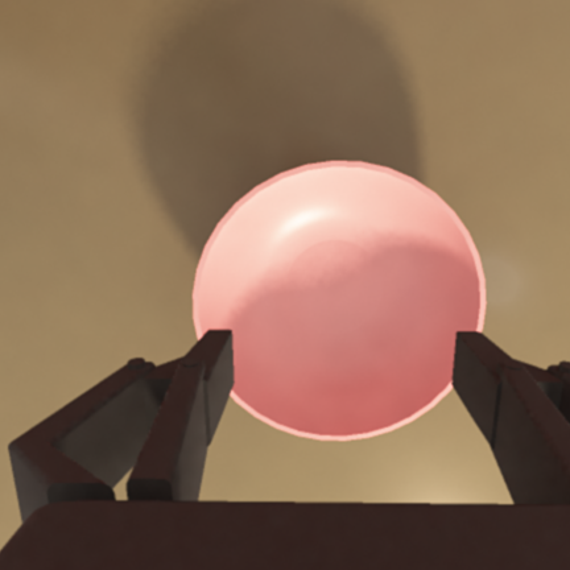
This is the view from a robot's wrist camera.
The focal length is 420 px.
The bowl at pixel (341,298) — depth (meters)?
around 0.280 meters

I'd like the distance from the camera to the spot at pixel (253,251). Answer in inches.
around 10.4 inches

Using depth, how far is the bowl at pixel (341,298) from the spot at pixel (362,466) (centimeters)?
around 13.4 centimeters

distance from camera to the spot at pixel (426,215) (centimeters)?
around 23.7 centimeters

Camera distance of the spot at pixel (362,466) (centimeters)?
around 31.9 centimeters

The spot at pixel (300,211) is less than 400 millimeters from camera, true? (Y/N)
Y

